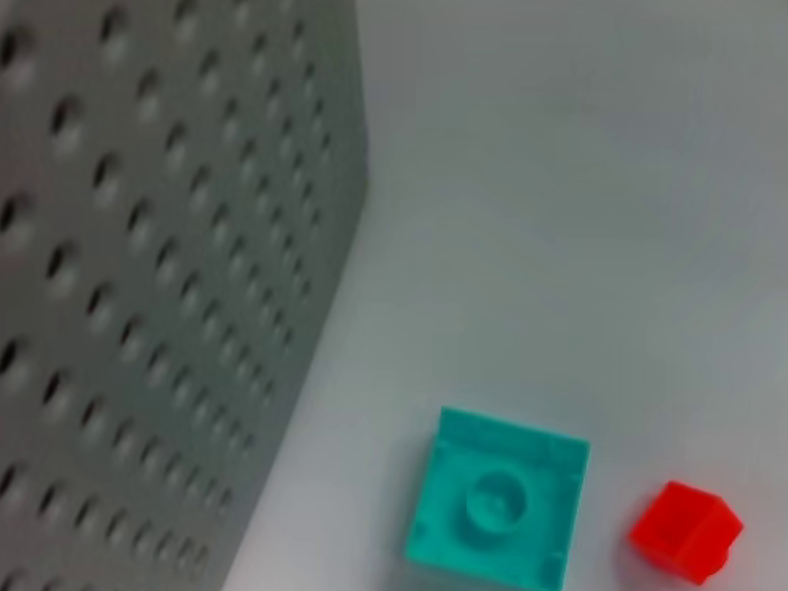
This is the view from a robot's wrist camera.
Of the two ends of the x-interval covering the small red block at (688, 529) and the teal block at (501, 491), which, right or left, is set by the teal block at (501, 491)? Left.
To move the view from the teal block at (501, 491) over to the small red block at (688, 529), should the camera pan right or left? Right.
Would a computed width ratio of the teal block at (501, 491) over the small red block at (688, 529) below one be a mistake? Yes.
